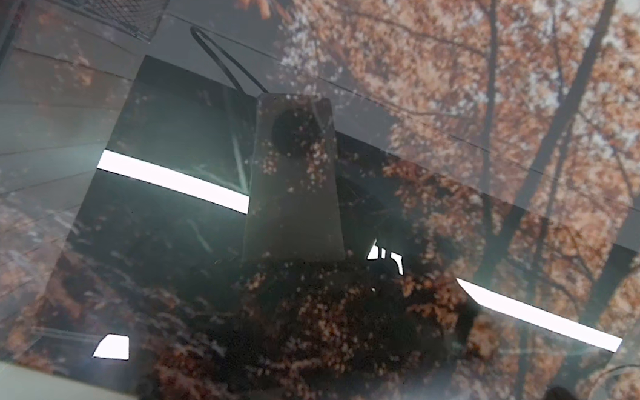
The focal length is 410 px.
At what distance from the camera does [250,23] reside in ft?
0.300

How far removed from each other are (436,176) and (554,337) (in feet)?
0.175

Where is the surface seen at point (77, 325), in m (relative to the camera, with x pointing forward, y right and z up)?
(0.102, -0.056, -0.027)

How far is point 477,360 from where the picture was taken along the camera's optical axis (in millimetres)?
106

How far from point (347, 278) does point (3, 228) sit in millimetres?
78

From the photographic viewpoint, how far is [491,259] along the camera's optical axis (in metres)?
0.102

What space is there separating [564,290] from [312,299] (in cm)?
6.7

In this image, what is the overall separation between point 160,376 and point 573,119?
0.118 m

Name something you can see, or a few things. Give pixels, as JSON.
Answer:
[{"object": "glossy clear sheet", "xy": [172, 178]}]

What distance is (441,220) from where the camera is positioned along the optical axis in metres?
0.100

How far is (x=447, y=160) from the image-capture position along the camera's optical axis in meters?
0.098

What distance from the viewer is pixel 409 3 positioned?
0.302 feet

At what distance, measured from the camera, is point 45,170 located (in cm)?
9.6

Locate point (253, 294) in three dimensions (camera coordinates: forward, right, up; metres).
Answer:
(0.101, -0.015, -0.021)

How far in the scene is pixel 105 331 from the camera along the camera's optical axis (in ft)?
0.334
